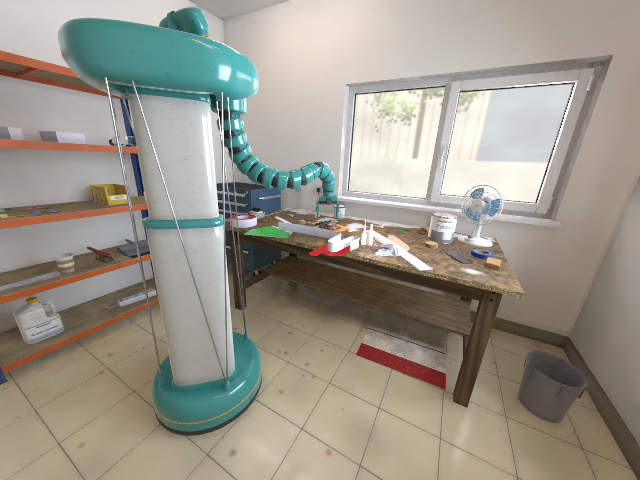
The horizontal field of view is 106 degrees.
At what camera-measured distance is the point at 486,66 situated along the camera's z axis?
1.636 metres

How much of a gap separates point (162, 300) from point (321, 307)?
4.647 ft

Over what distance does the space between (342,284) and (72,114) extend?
92.44 inches

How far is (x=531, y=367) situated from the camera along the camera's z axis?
4.266ft

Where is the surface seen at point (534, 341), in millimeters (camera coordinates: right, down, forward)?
(1664, 787, 1879)

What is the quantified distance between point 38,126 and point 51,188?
1.294ft

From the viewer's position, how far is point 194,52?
0.712 metres

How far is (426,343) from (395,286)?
1.655ft

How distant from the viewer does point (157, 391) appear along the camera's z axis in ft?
3.787

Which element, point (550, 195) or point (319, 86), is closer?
point (550, 195)

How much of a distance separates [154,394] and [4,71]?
2.035 metres

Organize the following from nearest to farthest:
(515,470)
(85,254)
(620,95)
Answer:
(515,470)
(620,95)
(85,254)

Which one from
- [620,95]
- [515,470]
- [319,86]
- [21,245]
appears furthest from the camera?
[319,86]

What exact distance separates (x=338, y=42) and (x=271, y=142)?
1.079 metres

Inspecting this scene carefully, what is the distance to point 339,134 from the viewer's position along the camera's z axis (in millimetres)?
2236

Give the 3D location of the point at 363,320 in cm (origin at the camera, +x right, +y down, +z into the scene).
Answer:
(36.6, 67.8, 203.9)

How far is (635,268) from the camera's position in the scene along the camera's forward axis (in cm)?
132.2

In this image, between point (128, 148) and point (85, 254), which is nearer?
point (128, 148)

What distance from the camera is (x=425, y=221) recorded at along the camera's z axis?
206.9 cm

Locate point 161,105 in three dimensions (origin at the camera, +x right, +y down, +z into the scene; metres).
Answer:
(-0.523, -0.444, 0.800)

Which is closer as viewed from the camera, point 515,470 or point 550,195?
point 515,470

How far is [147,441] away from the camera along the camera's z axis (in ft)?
3.657

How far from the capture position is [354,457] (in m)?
1.089
